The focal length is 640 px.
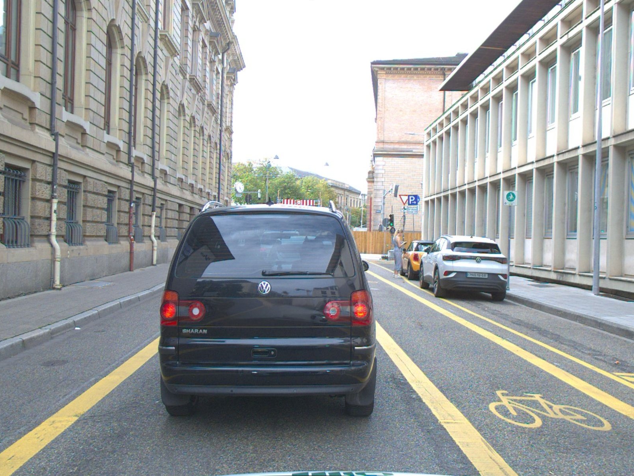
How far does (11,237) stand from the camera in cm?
1278

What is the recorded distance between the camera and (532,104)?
25220mm

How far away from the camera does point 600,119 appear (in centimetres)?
1789

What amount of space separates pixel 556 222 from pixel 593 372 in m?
14.6

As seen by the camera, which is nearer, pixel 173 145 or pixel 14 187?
pixel 14 187

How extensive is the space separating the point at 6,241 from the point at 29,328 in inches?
140

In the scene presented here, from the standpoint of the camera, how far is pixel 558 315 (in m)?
14.1

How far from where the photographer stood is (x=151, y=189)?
82.2 ft

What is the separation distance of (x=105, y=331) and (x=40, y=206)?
4.99 metres

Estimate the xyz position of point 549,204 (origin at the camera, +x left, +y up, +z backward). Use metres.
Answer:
(-8.41, 1.15, -23.23)

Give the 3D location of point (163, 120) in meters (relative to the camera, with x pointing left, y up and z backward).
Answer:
(6.94, 5.07, -28.84)

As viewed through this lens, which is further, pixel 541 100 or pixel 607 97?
pixel 541 100

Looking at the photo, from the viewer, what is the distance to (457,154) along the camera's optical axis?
3710 centimetres

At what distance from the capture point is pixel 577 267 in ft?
66.5

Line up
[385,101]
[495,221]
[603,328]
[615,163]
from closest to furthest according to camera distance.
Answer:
[603,328] < [615,163] < [495,221] < [385,101]

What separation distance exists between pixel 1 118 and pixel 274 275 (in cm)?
758

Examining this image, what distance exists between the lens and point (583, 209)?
1960 cm

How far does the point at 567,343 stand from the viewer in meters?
9.90

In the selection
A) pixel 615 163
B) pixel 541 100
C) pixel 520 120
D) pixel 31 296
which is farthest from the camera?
pixel 520 120

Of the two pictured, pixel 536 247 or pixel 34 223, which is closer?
pixel 34 223

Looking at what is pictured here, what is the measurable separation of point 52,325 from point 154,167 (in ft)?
52.8

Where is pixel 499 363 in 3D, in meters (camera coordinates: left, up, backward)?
(-2.26, -1.49, -7.99)

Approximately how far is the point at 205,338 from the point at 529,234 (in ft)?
73.3
